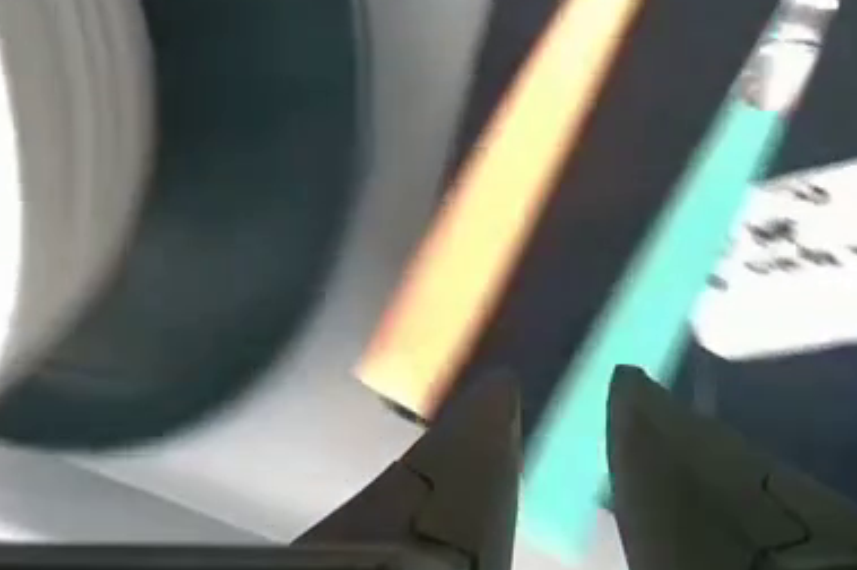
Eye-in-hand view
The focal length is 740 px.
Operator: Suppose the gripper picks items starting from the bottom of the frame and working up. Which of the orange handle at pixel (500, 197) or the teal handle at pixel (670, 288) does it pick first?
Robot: the teal handle
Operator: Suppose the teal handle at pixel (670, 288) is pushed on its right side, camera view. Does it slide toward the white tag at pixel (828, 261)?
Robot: no
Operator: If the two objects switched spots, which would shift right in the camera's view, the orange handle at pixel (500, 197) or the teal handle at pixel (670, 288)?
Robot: the orange handle
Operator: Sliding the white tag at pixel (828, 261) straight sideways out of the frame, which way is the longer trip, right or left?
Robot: left
